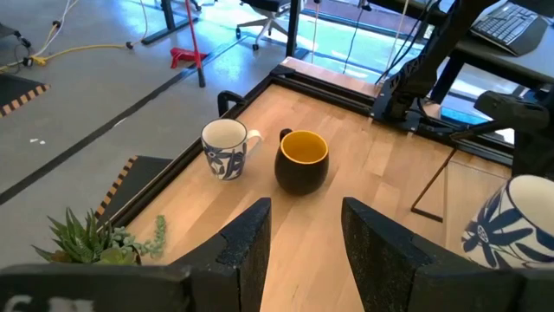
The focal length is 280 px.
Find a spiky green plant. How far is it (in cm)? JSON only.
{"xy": [83, 242], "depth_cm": 37.4}
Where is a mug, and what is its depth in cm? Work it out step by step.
Pixel: (226, 135)
Opposite edges: (211, 169), (239, 122)
Apparent size = √((239 − 211)² + (169 − 122)²) = 55 px
True size ≈ 10.7 cm
Distance = focal length × true size / apparent size = 280 × 10.7 / 55 = 54.5 cm
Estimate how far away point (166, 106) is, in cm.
213.1
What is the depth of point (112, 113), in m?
2.02
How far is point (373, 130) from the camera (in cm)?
74.1
